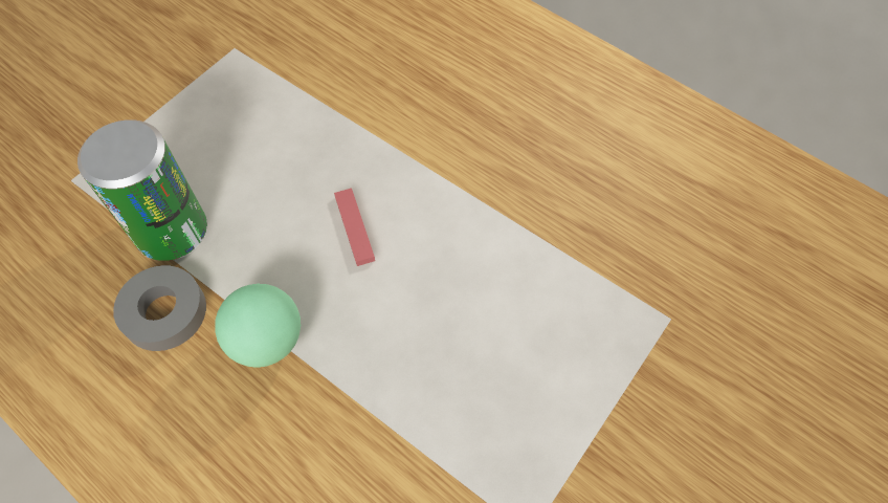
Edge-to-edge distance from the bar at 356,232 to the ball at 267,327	0.071 m
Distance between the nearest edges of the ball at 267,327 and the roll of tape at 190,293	0.029 m
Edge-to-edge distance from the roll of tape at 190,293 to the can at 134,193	0.013 m
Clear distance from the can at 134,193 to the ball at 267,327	0.081 m
